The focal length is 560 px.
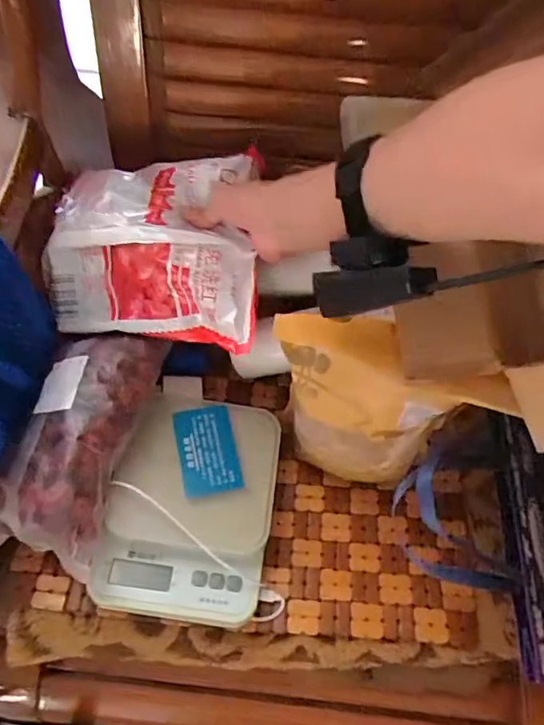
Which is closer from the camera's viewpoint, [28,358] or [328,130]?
[28,358]

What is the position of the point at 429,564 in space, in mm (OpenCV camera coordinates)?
(146, 187, 515)

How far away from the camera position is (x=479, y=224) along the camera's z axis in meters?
0.28

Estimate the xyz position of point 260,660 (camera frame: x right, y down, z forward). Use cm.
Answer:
(-1.0, 25.3, 47.2)

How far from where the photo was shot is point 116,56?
51.7cm

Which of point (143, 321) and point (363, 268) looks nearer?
point (363, 268)

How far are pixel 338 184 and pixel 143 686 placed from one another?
1.528 feet

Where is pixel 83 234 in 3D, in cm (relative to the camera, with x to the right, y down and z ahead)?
(-17.2, -11.7, 50.9)

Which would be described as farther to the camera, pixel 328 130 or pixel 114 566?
pixel 328 130

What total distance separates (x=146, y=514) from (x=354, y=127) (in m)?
0.41

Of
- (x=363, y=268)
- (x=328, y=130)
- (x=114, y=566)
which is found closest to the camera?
(x=363, y=268)

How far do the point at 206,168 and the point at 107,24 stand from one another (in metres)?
0.15

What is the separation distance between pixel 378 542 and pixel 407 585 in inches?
1.77

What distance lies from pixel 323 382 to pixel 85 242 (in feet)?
0.83

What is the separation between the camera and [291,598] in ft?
1.61

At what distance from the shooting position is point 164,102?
547 mm

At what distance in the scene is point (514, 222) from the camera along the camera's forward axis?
0.874 ft

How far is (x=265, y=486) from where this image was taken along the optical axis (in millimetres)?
518

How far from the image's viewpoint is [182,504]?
0.49 metres

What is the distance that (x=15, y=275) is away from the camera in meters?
0.48

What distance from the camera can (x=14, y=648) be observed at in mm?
458

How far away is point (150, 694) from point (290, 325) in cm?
37.6

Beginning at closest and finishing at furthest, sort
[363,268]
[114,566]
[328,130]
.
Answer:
[363,268] < [114,566] < [328,130]
